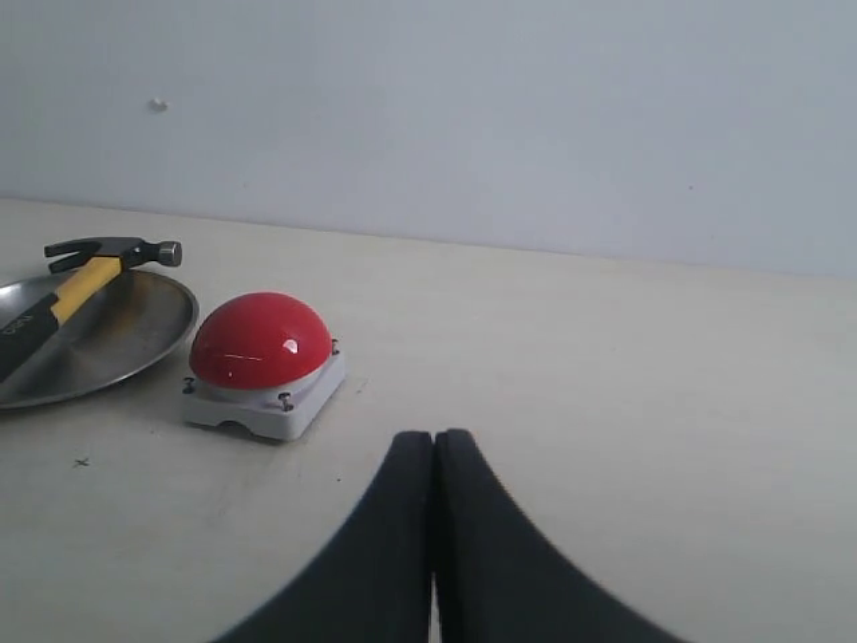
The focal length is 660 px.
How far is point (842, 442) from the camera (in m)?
0.433
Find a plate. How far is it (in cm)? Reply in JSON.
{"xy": [138, 318], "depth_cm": 56.2}
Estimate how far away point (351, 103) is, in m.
0.681
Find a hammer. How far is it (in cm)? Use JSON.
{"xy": [102, 257], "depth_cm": 56.3}
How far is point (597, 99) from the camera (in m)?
0.623
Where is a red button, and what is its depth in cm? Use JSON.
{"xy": [263, 340], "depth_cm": 42.3}
